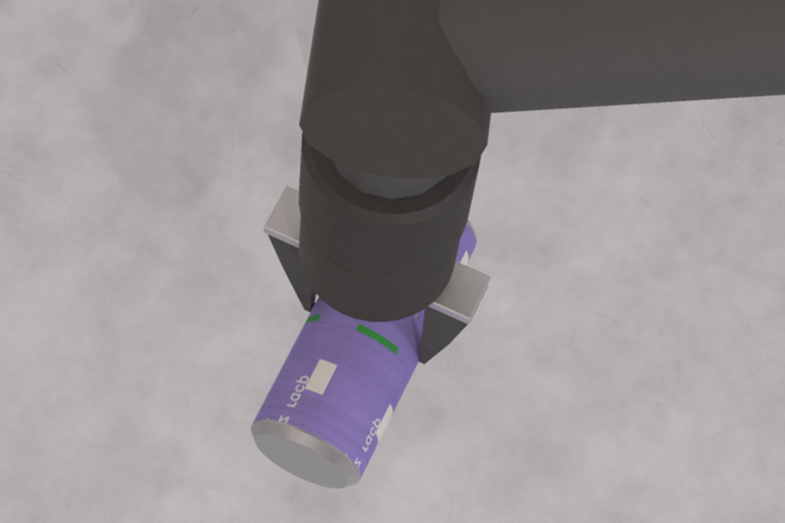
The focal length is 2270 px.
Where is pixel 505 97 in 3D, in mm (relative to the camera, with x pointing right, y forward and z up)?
(38, 753, 54)

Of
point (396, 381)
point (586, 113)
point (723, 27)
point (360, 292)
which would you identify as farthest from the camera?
point (586, 113)

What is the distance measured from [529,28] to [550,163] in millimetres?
663

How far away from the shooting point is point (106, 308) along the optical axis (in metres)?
1.361

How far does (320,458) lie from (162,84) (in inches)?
19.82

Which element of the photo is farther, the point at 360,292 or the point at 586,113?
the point at 586,113

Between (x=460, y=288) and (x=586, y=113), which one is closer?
(x=460, y=288)

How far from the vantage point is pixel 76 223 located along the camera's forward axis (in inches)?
54.53

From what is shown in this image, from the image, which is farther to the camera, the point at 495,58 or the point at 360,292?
the point at 360,292

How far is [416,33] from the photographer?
0.744 metres

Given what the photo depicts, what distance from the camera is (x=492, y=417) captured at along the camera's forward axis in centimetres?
132.8

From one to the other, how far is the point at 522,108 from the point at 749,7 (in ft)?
0.287

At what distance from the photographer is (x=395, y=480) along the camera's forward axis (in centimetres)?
131.3

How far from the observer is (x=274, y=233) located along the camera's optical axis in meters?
0.937

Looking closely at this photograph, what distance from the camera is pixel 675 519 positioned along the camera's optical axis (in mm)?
1301

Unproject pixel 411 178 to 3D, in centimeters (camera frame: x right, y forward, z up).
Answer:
(0.7, 79.1, 2.9)

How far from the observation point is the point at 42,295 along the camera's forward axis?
136.5 centimetres

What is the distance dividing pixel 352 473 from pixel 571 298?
404 mm

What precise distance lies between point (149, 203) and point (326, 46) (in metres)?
0.647

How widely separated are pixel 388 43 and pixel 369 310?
190 millimetres

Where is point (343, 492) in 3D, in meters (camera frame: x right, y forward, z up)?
(-0.028, 1.310, -0.133)

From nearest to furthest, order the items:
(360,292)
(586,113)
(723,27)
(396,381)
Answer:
(723,27) < (360,292) < (396,381) < (586,113)

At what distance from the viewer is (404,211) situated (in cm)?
83.1
